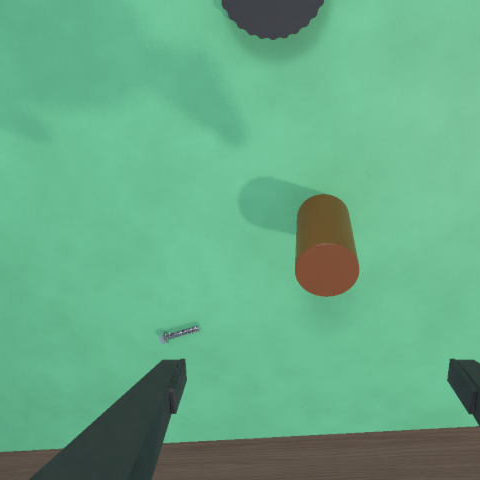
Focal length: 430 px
lateral delta fingertips to the cylinder

1.2 cm to the right, approximately.

Is the bolt within a radius of 9.8 cm around the gripper fingertips?

no

In this image, how far are the gripper's fingertips from the spot at 376,320?

approx 19.0 cm

